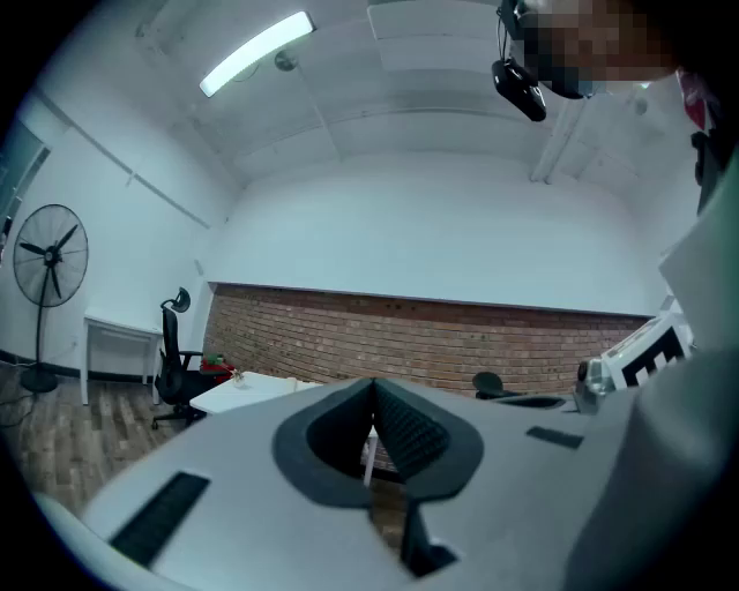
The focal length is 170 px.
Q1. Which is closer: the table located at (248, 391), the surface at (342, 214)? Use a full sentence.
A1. Depth-wise, of the table located at (248, 391) and the surface at (342, 214), the nearer is the table located at (248, 391).

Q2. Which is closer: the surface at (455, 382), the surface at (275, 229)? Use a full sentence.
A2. Depth-wise, of the surface at (455, 382) and the surface at (275, 229), the nearer is the surface at (455, 382).

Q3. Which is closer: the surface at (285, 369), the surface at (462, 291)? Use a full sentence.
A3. Depth-wise, of the surface at (285, 369) and the surface at (462, 291), the nearer is the surface at (462, 291).

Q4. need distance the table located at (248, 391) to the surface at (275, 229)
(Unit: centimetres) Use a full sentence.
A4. Going straight from the table located at (248, 391) to the surface at (275, 229) covers 157.6 centimeters.

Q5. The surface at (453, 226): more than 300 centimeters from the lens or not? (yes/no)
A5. No

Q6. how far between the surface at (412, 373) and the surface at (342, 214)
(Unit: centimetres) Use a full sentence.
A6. The surface at (412, 373) and the surface at (342, 214) are 142.7 centimeters apart.

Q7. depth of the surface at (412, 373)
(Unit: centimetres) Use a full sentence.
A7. Looking through the camera, the surface at (412, 373) is about 112.9 centimeters away.

